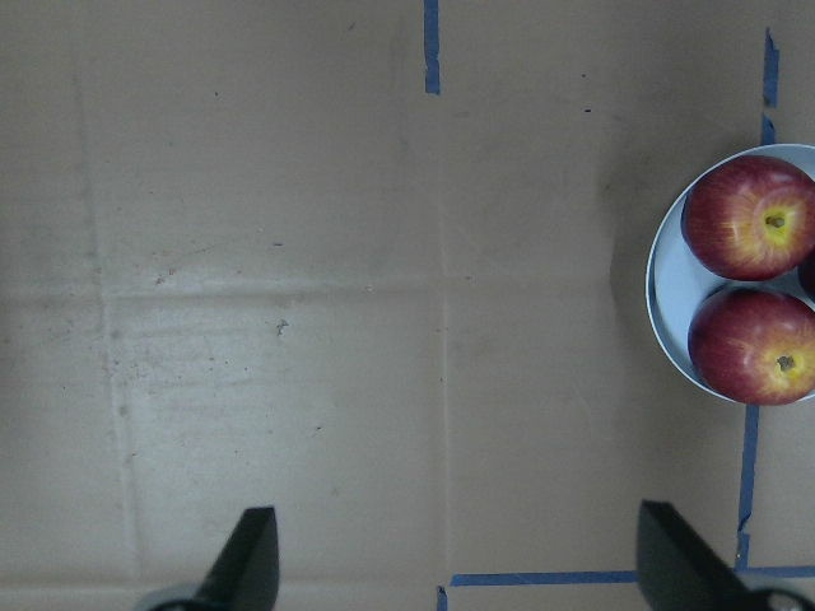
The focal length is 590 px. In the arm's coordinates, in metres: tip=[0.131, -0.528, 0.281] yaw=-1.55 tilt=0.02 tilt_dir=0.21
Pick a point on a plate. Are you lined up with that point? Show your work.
Plate: at (680, 283)
Going straight down, the gripper lands at: (431, 355)
Gap right in the picture ≈ 0.176 m
Gap up in the picture ≈ 0.049 m
Picture right, in the arm's axes = (cos(yaw), sin(yaw)) = (cos(-1.55), sin(-1.55)) = (0.021, -1.000)
Picture up, in the arm's axes = (-sin(yaw), cos(yaw)) = (1.000, 0.021)
Move = gap right · picture right + gap up · picture up = 0.176 · (0.021, -1.000) + 0.049 · (1.000, 0.021) = (0.053, -0.175) m
Goal = tip + move = (0.131, -0.528) + (0.053, -0.175) = (0.184, -0.703) m
Length of the move = √(0.053² + (-0.175)²) = 0.183 m
Lined up (within 0.02 m)? 0.183 ≥ 0.02, so no
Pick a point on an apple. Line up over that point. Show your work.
Apple: at (748, 213)
Going straight down, the gripper lands at: (431, 355)
Gap right in the picture ≈ 0.188 m
Gap up in the picture ≈ 0.093 m
Picture right, in the arm's axes = (cos(yaw), sin(yaw)) = (cos(-1.55), sin(-1.55)) = (0.021, -1.000)
Picture up, in the arm's axes = (-sin(yaw), cos(yaw)) = (1.000, 0.021)
Move = gap right · picture right + gap up · picture up = 0.188 · (0.021, -1.000) + 0.093 · (1.000, 0.021) = (0.097, -0.186) m
Goal = tip + move = (0.131, -0.528) + (0.097, -0.186) = (0.228, -0.714) m
Length of the move = √(0.097² + (-0.186)²) = 0.210 m
Already lined up (within 0.02 m)? 0.210 ≥ 0.02, so no
